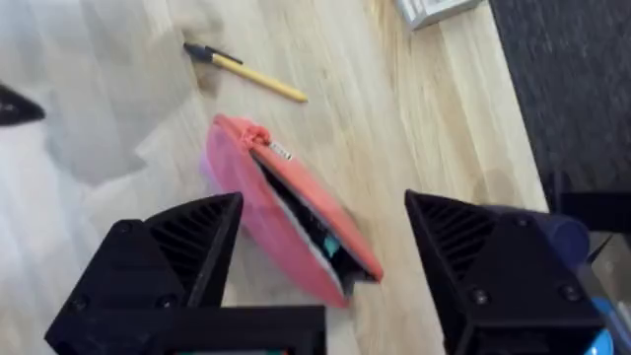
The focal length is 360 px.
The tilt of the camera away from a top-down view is 13°.
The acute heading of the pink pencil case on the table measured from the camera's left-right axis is 46°.
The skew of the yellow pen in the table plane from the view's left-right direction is 20°.
